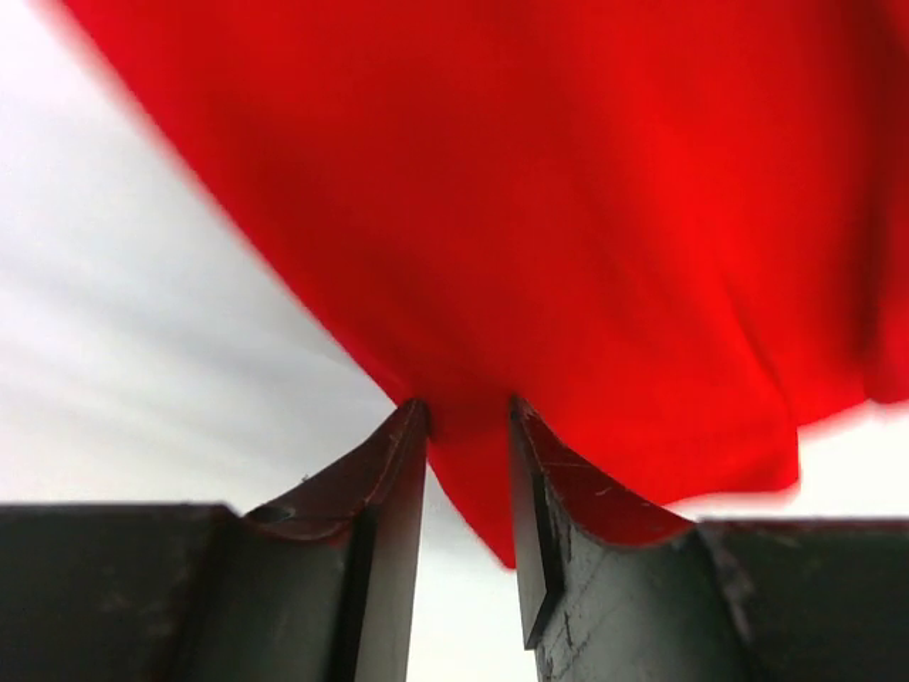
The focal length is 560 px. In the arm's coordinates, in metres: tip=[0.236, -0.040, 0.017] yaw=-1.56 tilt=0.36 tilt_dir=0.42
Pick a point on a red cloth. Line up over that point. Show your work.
Red cloth: at (622, 213)
Spot straight below the gripper: (468, 402)
Gap right in the picture ≈ 0.035 m
Gap up in the picture ≈ 0.054 m
Picture right, in the arm's axes = (cos(yaw), sin(yaw)) = (cos(-1.56), sin(-1.56)) = (0.011, -1.000)
Picture up, in the arm's axes = (-sin(yaw), cos(yaw)) = (1.000, 0.011)
Move = gap right × picture right + gap up × picture up = 0.035 × (0.011, -1.000) + 0.054 × (1.000, 0.011) = (0.054, -0.034) m
New position = tip + move = (0.236, -0.040) + (0.054, -0.034) = (0.290, -0.074) m
Distance to move = √(0.054² + (-0.034)²) = 0.064 m
Lined up already (within 0.02 m)? 0.064 ≥ 0.02, so no
